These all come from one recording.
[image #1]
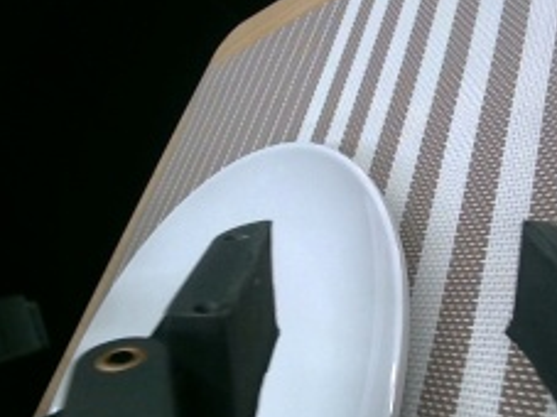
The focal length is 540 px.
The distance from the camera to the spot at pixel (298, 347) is 180 mm.
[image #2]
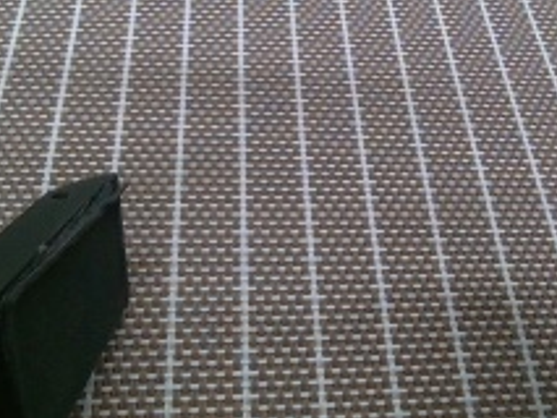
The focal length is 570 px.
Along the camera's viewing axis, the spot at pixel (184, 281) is 105 mm out.
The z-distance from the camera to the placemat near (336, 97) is 126 mm.
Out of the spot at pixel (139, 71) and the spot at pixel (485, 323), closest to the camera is the spot at pixel (485, 323).
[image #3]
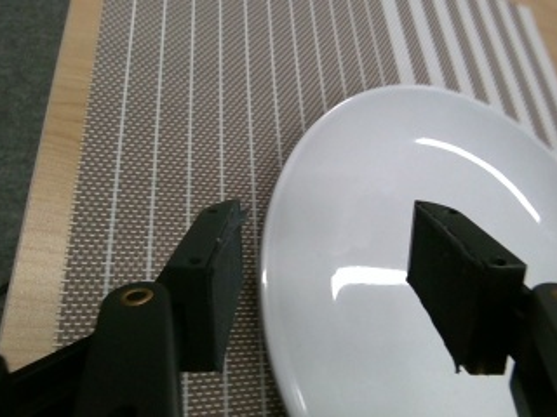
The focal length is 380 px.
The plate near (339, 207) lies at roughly 165 mm from the camera.
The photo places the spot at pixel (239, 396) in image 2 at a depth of 96 mm.
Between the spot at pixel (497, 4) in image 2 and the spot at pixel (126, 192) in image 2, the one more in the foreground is the spot at pixel (126, 192) in image 2.
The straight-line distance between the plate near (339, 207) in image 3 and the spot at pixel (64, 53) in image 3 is 127 mm.
